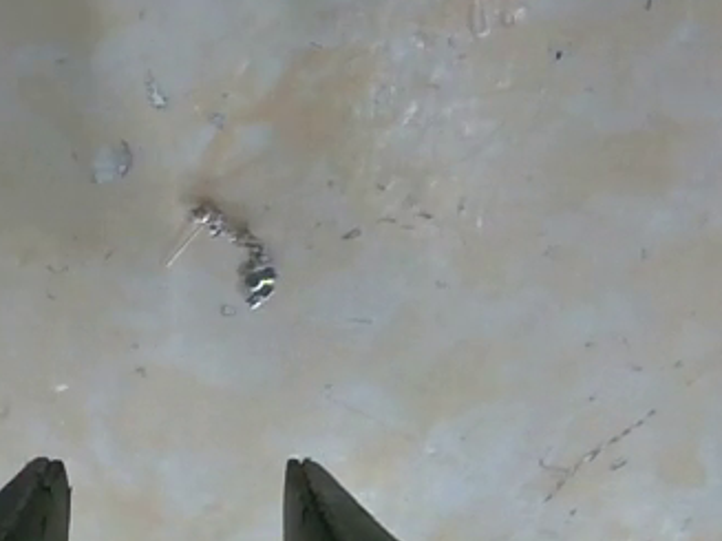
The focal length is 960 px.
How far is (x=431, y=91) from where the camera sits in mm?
182

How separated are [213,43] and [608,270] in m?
0.094

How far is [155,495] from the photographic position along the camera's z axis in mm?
210

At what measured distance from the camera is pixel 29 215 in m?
0.173

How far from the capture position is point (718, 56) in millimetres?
192

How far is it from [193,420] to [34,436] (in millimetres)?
35

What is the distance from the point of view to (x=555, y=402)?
22.2cm

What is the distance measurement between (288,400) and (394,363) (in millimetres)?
24

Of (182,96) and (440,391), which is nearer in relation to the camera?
(182,96)

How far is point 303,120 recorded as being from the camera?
0.178 meters

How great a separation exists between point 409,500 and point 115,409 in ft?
0.242

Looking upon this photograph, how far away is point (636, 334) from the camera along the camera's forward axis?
0.218 meters

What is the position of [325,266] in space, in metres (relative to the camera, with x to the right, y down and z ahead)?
(-0.008, -0.001, 0.193)

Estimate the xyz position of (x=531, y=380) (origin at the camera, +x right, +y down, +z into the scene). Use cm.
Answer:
(3.6, 2.5, 21.8)

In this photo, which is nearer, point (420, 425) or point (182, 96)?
point (182, 96)

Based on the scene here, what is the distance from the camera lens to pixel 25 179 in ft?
0.558

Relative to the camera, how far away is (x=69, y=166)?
171 mm

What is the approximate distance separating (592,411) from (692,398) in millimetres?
23

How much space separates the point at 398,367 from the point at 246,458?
39mm

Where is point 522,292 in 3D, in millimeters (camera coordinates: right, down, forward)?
(32, 5, 207)
